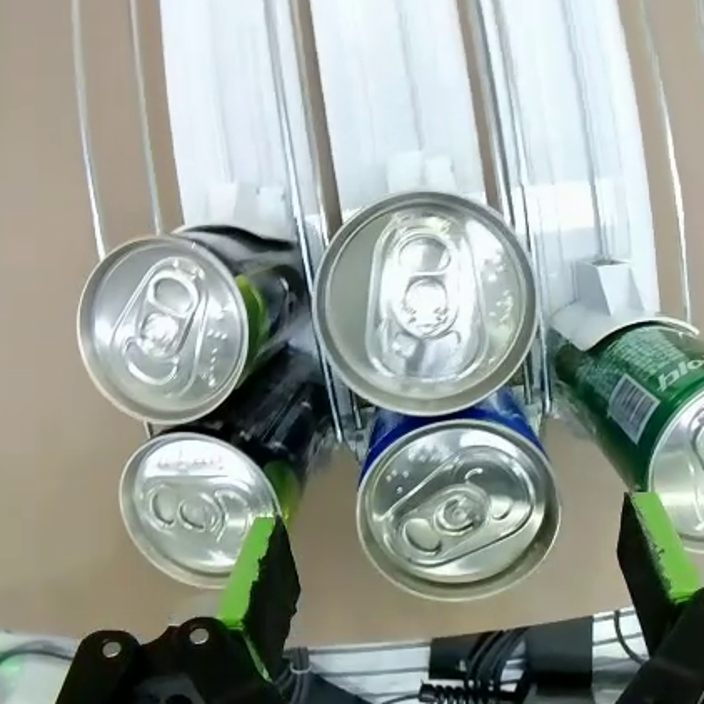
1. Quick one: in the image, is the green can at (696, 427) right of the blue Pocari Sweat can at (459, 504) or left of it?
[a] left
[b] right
[b]
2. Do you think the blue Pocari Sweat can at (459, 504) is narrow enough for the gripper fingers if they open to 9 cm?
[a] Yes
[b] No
[a]
